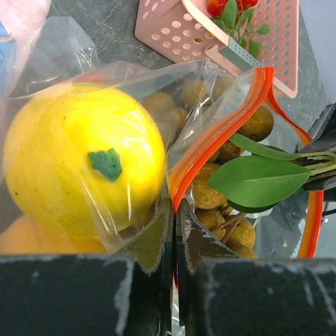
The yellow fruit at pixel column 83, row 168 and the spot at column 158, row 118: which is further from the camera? The spot at column 158, row 118.
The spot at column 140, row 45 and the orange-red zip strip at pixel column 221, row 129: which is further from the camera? The spot at column 140, row 45.
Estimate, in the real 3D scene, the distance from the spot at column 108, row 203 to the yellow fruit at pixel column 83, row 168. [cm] 1.9 cm.
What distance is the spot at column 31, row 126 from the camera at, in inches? 4.8 in.
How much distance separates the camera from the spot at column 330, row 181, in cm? 13.5 cm.
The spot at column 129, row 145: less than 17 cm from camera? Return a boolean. True
